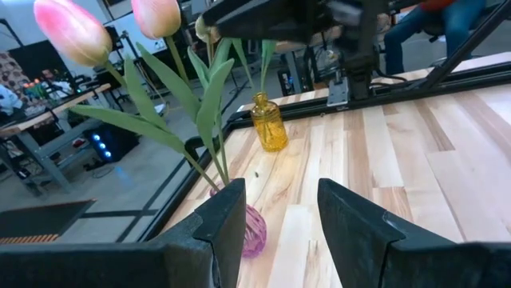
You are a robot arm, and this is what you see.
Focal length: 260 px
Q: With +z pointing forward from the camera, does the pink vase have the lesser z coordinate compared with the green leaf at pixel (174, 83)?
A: no
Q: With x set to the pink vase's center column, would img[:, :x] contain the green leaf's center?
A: yes
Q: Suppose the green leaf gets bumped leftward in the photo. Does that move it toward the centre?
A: no
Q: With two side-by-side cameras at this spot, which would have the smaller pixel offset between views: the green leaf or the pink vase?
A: the pink vase
